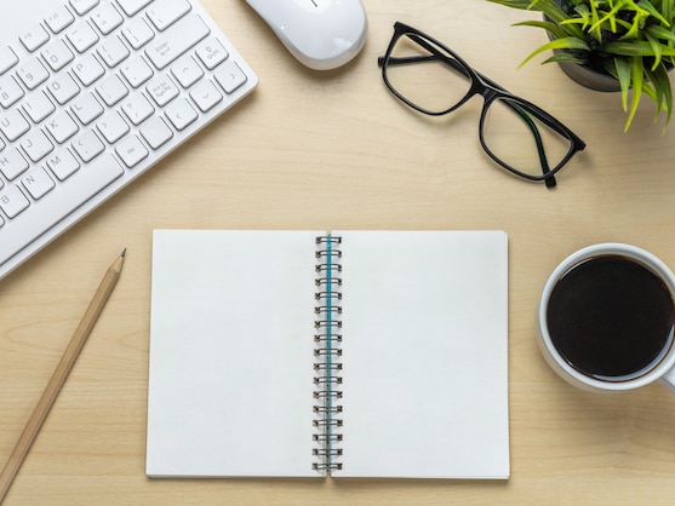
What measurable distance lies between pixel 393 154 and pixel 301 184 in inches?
3.4

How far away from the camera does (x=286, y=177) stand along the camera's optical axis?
70 centimetres

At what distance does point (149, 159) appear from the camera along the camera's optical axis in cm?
68

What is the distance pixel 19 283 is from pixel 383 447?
35cm

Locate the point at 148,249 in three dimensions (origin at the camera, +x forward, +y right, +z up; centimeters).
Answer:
(70, -17, 0)

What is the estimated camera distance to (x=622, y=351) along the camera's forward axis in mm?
634

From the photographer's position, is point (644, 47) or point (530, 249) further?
point (530, 249)

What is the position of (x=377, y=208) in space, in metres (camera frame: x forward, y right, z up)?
(0.70, 0.04, 0.04)

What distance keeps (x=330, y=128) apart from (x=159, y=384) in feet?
0.89

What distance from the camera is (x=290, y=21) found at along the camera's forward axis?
0.68 metres

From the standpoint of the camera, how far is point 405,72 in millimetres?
708

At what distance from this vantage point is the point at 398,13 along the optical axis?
707 mm

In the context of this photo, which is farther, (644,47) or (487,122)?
(487,122)

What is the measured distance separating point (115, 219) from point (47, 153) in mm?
80

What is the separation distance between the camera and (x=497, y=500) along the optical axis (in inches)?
26.8

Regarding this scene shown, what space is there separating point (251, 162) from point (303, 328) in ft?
0.51

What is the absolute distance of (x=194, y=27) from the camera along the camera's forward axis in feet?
2.22

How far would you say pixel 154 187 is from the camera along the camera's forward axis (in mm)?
701

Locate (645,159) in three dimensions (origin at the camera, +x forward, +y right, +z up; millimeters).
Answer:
(694, 275, 84)

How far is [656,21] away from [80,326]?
1.76ft
